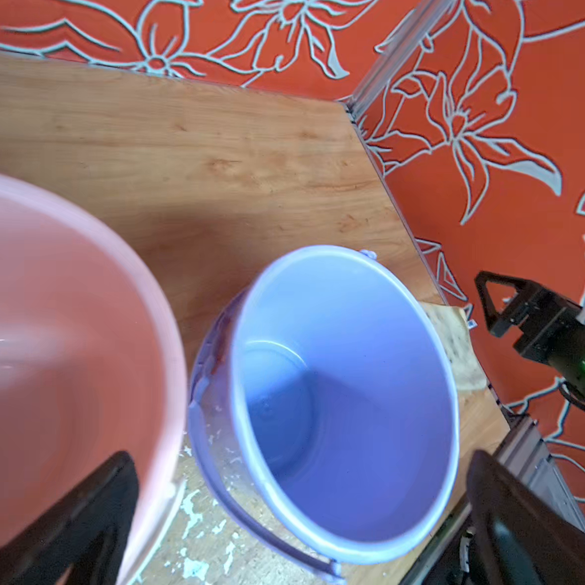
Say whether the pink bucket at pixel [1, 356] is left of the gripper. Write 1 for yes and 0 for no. 1
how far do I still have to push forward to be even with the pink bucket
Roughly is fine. 16 cm or so.
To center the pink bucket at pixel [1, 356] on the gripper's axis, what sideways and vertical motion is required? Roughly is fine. You'd move 25 cm left and 10 cm down.
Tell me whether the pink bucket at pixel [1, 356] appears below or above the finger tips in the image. In the image, the pink bucket at pixel [1, 356] is above the finger tips.
